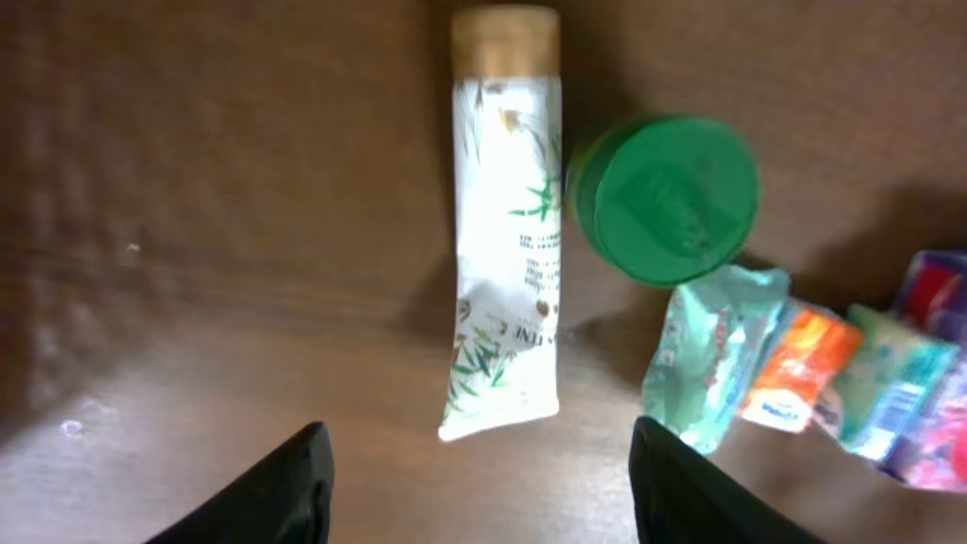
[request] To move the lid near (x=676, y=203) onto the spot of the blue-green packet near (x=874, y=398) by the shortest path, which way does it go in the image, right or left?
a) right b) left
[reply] a
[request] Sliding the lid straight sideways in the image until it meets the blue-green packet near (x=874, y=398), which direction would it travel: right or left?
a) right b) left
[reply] a
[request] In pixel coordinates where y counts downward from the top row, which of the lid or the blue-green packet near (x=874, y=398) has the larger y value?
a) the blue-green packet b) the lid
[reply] a
